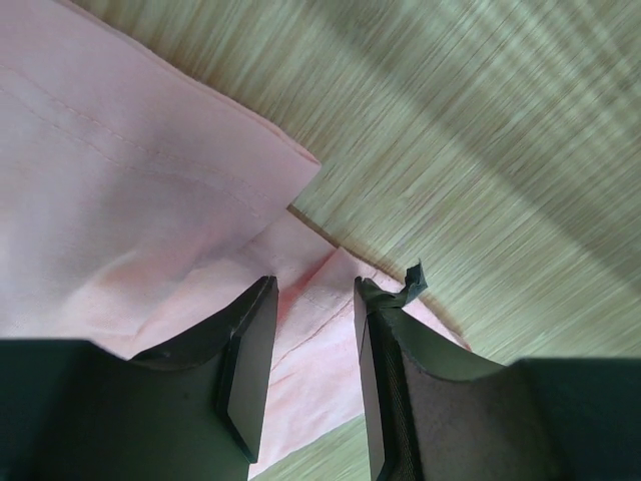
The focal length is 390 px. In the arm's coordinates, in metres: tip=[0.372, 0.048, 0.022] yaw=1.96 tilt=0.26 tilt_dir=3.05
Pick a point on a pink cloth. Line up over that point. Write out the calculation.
Pink cloth: at (147, 189)
Spot straight below the gripper: (311, 268)
Offset right in the picture ≈ -0.053 m
Offset up in the picture ≈ 0.043 m
Picture right, in the arm's axes = (cos(yaw), sin(yaw)) = (cos(1.96), sin(1.96)) = (-0.379, 0.925)
Picture up, in the arm's axes = (-sin(yaw), cos(yaw)) = (-0.925, -0.379)
Move = offset right × picture right + offset up × picture up = -0.053 × (-0.379, 0.925) + 0.043 × (-0.925, -0.379) = (-0.020, -0.065) m
New position = tip + move = (0.372, 0.048) + (-0.020, -0.065) = (0.352, -0.017) m
Distance to move = √((-0.020)² + (-0.065)²) = 0.068 m
Lined up before the move (within 0.02 m)? 0.068 ≥ 0.02, so no
